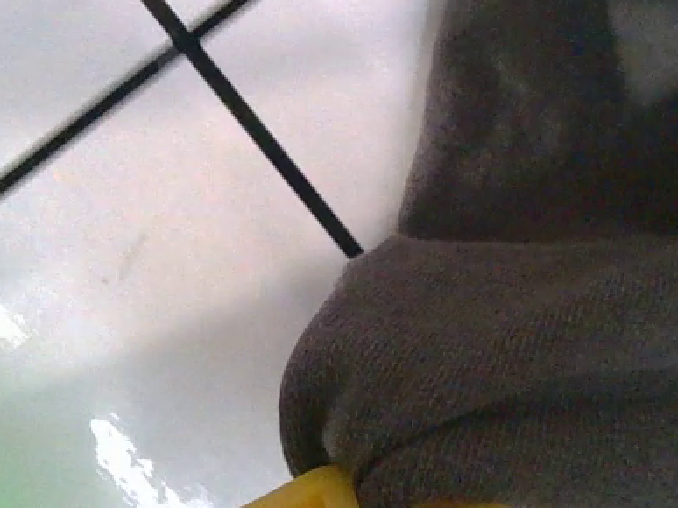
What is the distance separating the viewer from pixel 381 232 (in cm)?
15.4

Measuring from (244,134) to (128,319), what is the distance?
0.153ft

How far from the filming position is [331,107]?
0.15 m

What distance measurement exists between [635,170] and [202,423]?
0.11 m

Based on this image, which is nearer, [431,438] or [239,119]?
[431,438]

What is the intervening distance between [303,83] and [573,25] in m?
0.06

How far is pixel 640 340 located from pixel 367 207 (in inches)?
2.53

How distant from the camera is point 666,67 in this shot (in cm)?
14.9

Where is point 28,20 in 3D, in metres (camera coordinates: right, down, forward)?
(-0.063, -0.048, 0.142)

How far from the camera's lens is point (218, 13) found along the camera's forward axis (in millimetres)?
147

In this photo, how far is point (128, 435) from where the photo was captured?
0.494 ft

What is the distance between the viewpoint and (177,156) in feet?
0.48

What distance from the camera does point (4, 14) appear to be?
142 millimetres

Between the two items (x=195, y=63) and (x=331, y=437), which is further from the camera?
(x=195, y=63)

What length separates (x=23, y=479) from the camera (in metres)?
0.15

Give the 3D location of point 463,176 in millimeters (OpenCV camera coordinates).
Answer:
(27, -17, 149)

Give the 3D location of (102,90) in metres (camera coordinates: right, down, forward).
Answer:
(-0.049, -0.034, 0.145)

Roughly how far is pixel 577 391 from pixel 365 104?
0.08 meters

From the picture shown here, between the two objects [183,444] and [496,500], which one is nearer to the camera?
[496,500]

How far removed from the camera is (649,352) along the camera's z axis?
0.374 feet

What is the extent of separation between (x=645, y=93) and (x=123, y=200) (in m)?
0.12
